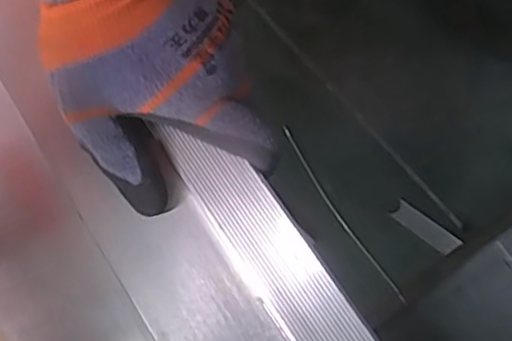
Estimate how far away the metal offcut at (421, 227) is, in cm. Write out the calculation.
Opposite edges: (396, 209), (455, 249)
True size ~ 9.6 cm
Apparent size = sqrt((455 - 396)**2 + (249 - 209)**2) = 71 px
Focal length ~ 640 px
Distance from the camera = focal length * true size / apparent size = 640 * 9.6 / 71 = 86.5 cm
